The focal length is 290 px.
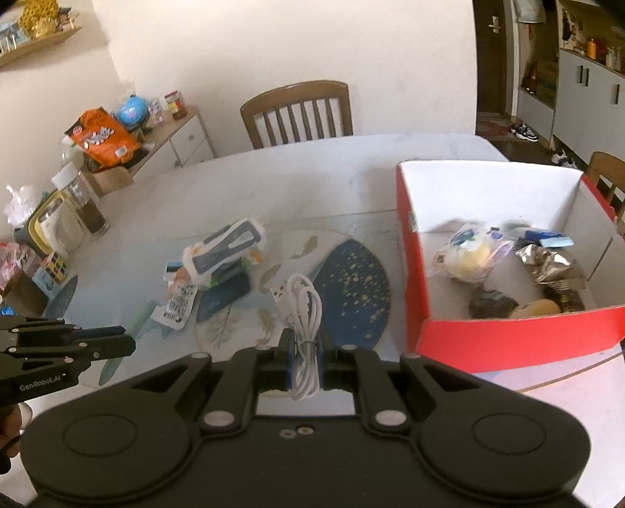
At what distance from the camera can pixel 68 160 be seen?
713mm

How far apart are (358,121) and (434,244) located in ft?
3.39

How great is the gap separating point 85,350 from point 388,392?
0.684 ft

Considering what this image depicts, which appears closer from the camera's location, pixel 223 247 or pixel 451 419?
pixel 451 419

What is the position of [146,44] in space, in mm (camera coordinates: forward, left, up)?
(878, 730, 1018)

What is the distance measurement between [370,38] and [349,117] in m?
0.37

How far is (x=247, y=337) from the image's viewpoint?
324 millimetres

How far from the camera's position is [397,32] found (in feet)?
2.77

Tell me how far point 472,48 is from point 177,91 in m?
1.34

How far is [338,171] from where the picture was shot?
528mm

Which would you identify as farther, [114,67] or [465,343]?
[114,67]

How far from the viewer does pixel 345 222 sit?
1.395 feet

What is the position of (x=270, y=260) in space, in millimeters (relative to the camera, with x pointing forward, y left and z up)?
(401, 49, 10)

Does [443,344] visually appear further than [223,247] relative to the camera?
No

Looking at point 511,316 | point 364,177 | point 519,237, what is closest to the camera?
point 511,316

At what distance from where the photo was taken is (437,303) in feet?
0.97

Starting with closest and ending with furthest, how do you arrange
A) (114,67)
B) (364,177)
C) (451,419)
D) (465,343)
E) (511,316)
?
(451,419), (465,343), (511,316), (364,177), (114,67)

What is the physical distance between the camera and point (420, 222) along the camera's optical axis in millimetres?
359

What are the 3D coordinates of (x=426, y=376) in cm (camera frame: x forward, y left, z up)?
(7.2, -3.3, -3.0)

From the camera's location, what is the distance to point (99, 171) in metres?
0.76

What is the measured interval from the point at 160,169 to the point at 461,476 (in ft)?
3.64

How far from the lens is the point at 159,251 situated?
1.575 ft

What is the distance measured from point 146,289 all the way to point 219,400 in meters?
0.43
